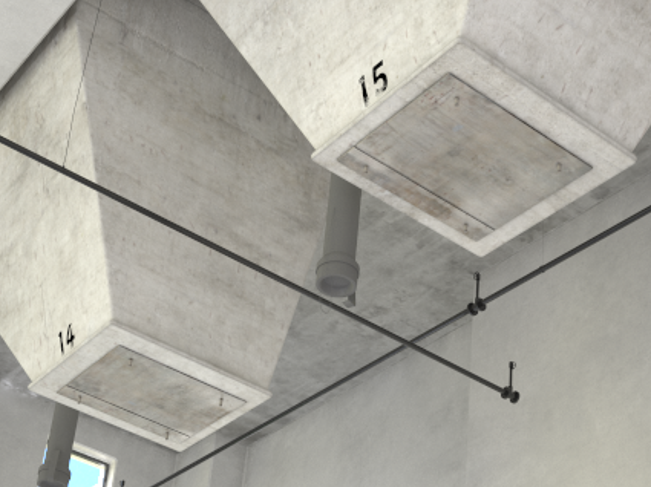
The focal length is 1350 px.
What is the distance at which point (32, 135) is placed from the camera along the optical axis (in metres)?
9.39

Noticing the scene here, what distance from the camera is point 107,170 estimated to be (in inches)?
343

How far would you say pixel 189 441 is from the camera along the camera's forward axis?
930 centimetres

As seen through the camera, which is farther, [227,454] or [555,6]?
[227,454]

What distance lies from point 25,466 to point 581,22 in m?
9.44

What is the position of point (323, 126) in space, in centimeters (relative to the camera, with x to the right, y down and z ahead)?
(-1, -58, 701)

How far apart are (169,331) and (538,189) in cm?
262

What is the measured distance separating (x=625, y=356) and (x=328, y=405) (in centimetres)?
469

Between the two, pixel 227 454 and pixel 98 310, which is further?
pixel 227 454

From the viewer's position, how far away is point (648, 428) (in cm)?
960

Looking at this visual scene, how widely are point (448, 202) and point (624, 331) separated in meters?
3.62

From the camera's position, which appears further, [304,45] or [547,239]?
[547,239]

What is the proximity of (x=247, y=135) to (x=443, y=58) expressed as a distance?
11.3ft

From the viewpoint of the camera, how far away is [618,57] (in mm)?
6703

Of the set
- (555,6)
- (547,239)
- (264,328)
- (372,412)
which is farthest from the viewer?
(372,412)

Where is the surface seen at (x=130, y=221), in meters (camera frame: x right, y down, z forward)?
(-1.23, -0.13, 8.63)

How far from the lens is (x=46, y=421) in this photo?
14627 mm

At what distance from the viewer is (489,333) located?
1166cm

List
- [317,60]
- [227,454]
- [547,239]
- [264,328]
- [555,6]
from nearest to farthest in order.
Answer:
[555,6] < [317,60] < [264,328] < [547,239] < [227,454]

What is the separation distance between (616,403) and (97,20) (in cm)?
457

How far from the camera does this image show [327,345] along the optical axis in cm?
1335

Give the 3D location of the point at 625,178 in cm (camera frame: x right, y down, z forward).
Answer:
(239, -50, 1099)

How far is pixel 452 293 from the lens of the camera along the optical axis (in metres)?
12.5
